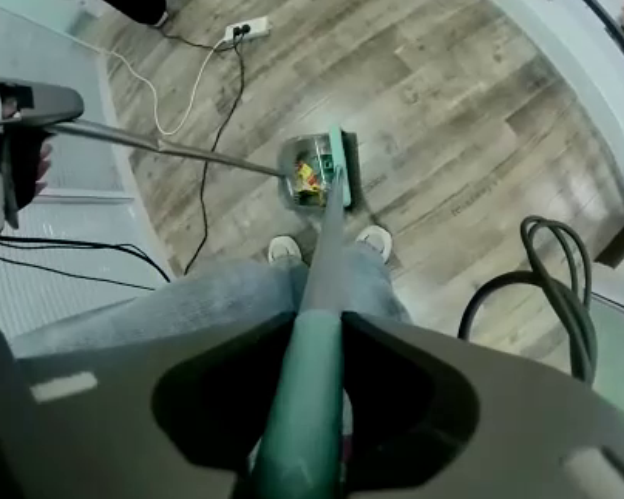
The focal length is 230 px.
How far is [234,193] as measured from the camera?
0.856m

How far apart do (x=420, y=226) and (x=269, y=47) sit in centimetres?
89.1

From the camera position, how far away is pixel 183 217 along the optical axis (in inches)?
37.51

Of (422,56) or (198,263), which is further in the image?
(198,263)

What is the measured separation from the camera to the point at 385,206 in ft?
2.326

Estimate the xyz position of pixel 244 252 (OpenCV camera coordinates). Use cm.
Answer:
(-25.6, 1.6, 88.6)

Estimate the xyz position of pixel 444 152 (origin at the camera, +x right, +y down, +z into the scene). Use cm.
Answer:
(41.5, -29.1, 62.4)

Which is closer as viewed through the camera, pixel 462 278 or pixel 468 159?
pixel 468 159

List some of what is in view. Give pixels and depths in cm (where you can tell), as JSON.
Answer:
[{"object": "pan", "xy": [315, 170], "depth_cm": 71.3}, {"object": "teal broom handle", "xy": [297, 425]}]

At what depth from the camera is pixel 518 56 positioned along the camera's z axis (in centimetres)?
46.5

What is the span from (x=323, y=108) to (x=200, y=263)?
2.610ft

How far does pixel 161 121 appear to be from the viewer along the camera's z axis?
0.914m

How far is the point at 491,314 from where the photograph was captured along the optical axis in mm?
672

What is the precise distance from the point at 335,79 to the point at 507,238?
78.7 cm

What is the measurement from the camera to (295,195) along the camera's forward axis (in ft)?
2.495

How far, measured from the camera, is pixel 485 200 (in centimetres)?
61.5

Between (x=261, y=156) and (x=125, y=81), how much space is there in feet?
3.813

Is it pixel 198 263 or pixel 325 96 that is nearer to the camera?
pixel 325 96
